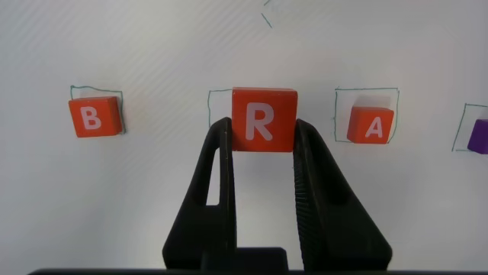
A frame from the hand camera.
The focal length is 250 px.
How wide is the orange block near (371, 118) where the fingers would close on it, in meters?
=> Close to 0.033 meters.
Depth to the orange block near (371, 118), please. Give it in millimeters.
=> Roughly 203 millimeters from the viewpoint.
